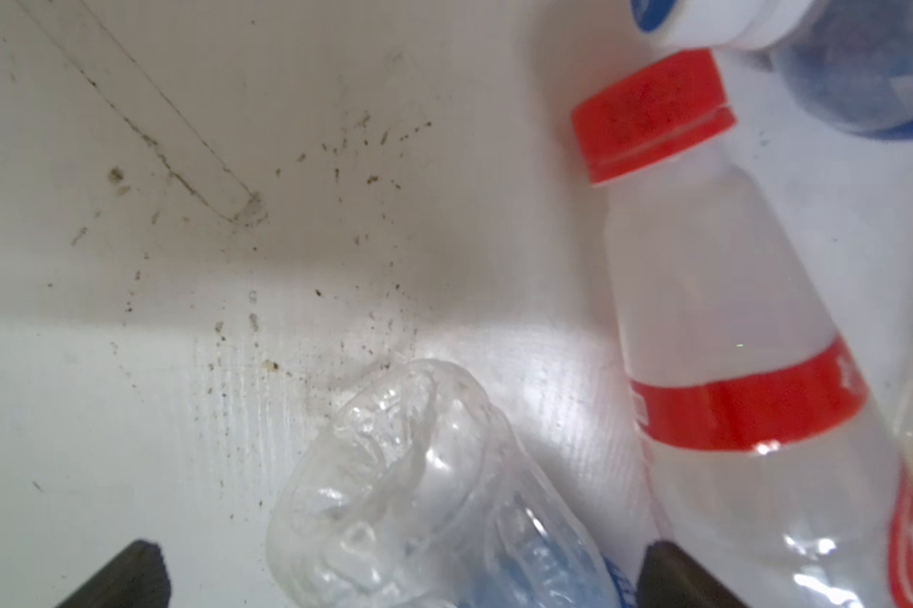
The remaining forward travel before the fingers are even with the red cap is 3.7 centimetres.
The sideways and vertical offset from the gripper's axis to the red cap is 5.0 centimetres right and 7.5 centimetres up.
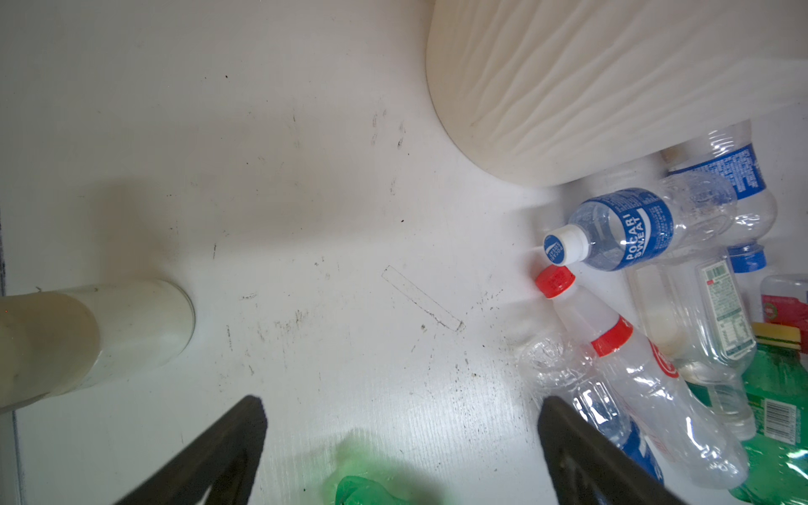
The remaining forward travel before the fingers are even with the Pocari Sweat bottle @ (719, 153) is 20.8 centimetres.
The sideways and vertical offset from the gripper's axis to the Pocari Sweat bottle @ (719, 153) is 29.3 centimetres right and 4.7 centimetres up.
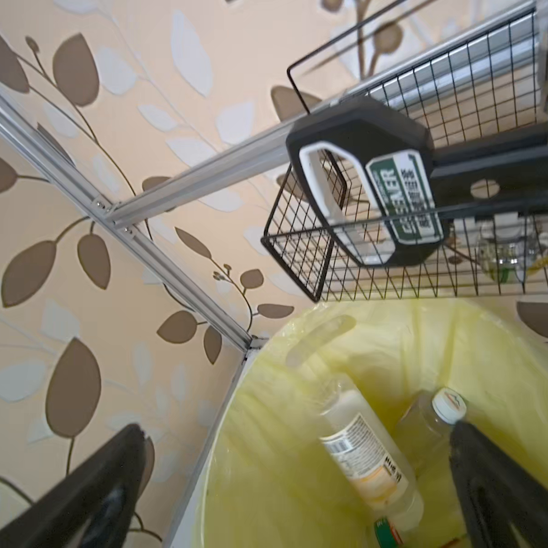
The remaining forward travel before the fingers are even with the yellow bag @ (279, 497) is 11.2 centimetres.
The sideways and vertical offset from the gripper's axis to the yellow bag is 1.6 centimetres left and 23.1 centimetres down.
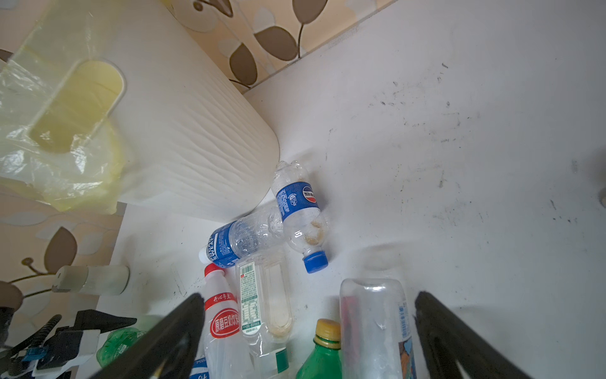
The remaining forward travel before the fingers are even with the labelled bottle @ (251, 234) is 18.2 centimetres.
